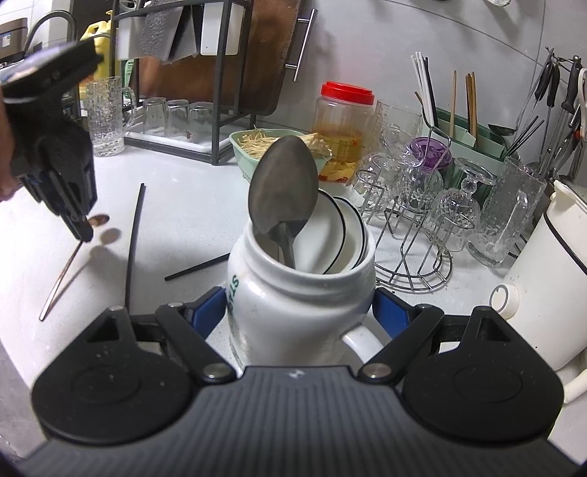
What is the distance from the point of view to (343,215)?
12.8cm

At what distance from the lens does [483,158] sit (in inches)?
13.19

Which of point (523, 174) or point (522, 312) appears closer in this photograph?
point (522, 312)

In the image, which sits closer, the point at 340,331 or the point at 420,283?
the point at 340,331

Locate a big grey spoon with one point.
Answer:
(283, 187)

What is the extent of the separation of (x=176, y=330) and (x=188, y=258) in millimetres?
213

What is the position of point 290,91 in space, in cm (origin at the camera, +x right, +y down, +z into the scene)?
(-1.4, -27.2, 50.4)

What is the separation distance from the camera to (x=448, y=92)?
39.8cm

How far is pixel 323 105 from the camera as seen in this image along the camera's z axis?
0.415 metres

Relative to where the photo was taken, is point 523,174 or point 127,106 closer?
point 523,174

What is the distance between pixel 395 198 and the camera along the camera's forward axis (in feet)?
1.105

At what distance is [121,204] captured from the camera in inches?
12.72

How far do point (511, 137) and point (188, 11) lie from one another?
603 mm

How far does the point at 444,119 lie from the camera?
407 millimetres

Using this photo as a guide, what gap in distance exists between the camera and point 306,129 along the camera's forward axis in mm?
541

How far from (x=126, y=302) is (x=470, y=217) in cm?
38.8

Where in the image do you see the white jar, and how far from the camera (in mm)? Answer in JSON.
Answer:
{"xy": [294, 305], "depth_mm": 103}

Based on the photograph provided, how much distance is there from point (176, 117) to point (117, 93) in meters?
0.139

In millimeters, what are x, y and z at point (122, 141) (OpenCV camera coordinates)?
(-361, -176, 460)
